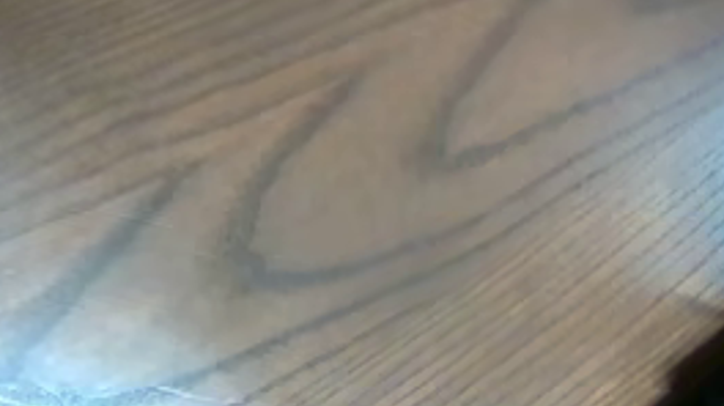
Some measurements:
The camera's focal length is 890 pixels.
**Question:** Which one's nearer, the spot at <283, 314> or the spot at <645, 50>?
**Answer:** The spot at <283, 314>

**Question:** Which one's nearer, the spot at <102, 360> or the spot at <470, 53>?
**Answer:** The spot at <102, 360>

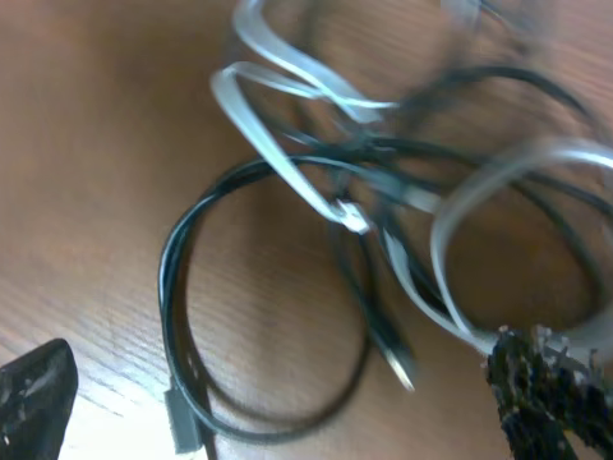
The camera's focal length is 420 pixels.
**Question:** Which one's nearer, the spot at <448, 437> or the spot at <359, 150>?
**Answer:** The spot at <448, 437>

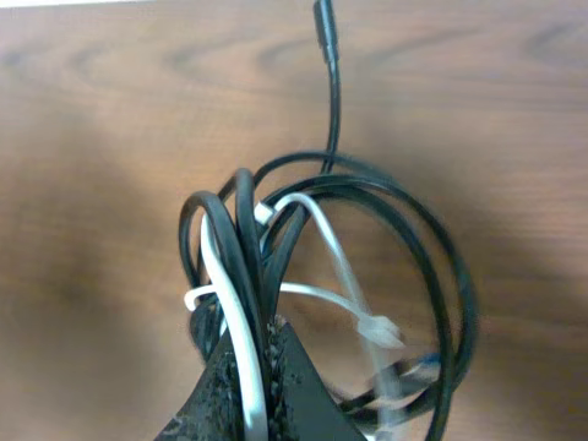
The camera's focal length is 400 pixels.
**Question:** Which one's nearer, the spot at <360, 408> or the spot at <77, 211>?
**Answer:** The spot at <360, 408>

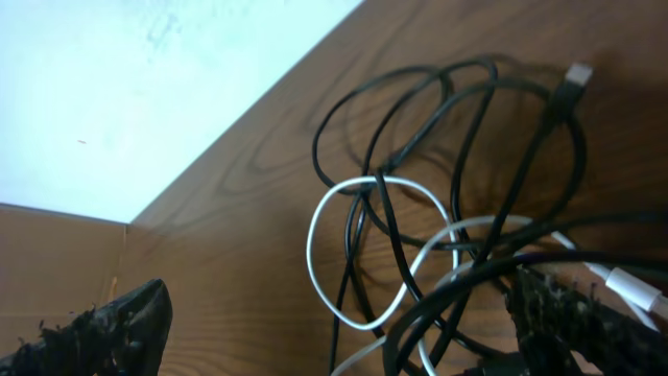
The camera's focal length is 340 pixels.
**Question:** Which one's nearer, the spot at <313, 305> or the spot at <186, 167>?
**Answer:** The spot at <313, 305>

